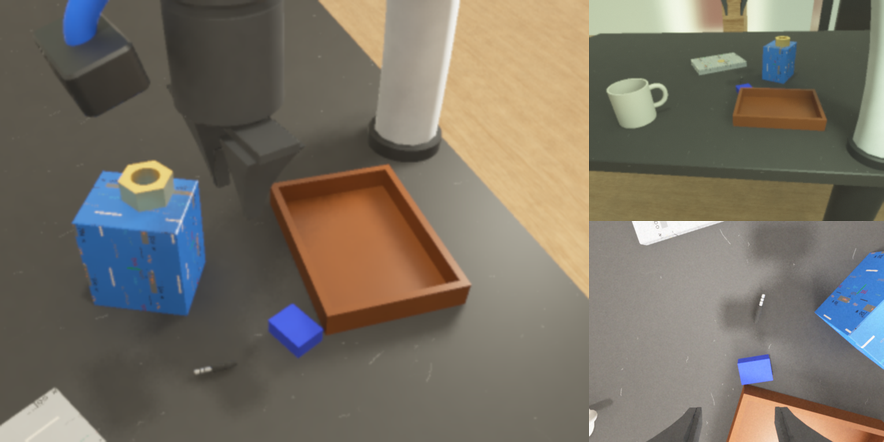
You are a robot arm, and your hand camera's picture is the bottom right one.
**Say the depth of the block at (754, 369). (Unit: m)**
0.291

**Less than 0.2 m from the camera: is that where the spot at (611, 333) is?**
no

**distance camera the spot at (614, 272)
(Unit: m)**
0.283

